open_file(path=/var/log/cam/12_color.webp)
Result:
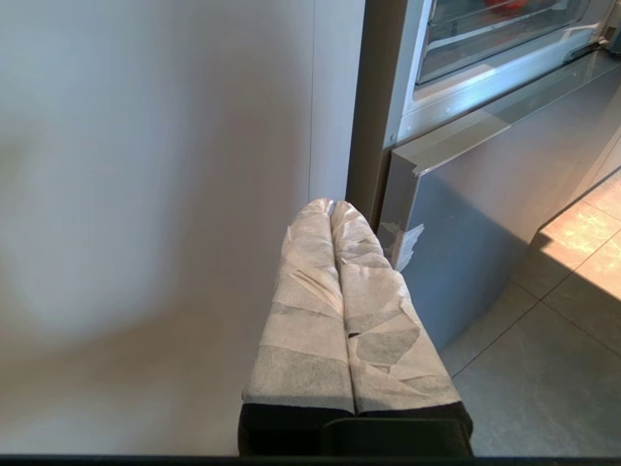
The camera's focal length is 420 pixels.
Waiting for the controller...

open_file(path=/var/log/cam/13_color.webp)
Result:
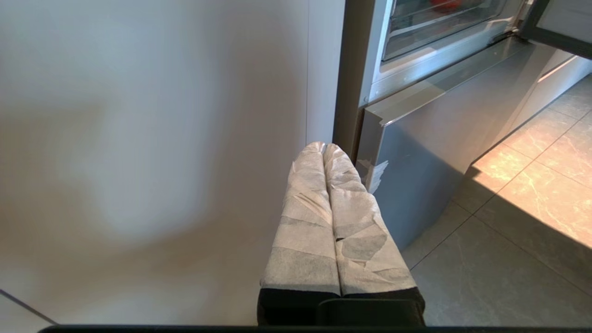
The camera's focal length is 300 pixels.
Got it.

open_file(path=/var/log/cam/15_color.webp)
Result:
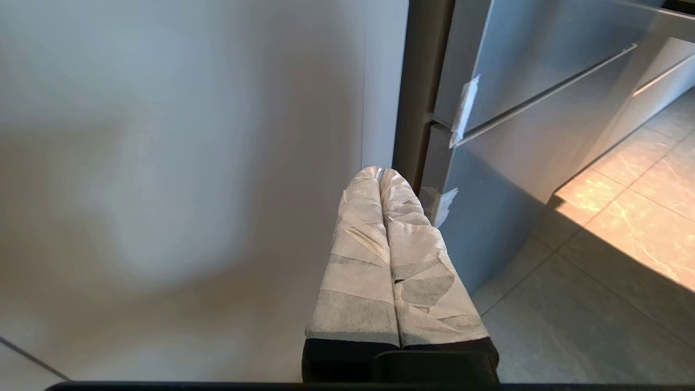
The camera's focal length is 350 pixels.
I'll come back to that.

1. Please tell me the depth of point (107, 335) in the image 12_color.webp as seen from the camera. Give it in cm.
about 45.2 centimetres
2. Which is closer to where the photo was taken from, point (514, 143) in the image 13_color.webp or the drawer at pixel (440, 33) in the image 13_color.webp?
the drawer at pixel (440, 33) in the image 13_color.webp
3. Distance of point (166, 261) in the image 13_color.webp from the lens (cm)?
about 50.1 centimetres
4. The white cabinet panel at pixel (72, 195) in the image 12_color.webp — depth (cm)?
about 33.4 centimetres
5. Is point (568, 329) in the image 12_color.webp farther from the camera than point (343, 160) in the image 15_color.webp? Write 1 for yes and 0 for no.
1
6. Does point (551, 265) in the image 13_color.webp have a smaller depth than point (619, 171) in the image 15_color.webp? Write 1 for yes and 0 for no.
1
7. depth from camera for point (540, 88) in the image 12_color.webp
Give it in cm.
about 69.0 centimetres
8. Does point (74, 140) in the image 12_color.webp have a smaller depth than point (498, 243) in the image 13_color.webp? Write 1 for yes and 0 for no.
1
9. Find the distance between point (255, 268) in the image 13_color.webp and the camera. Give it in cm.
about 70.9 centimetres
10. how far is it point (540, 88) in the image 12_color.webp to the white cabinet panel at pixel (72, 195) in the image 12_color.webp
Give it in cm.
about 69.2 centimetres
